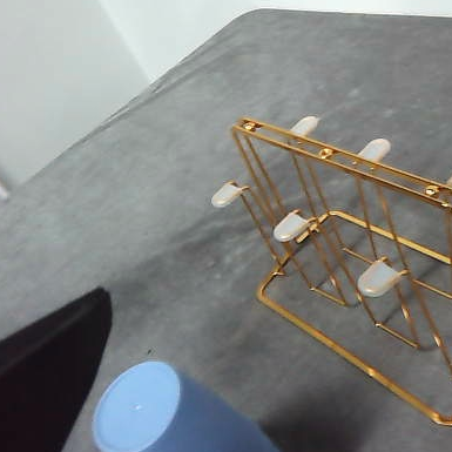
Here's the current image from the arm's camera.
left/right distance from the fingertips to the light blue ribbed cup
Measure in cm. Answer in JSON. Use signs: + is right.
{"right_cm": -8.2}

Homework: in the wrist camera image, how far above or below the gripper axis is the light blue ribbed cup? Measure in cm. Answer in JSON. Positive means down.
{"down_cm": 16.3}

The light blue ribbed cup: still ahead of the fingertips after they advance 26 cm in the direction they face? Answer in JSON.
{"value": false}

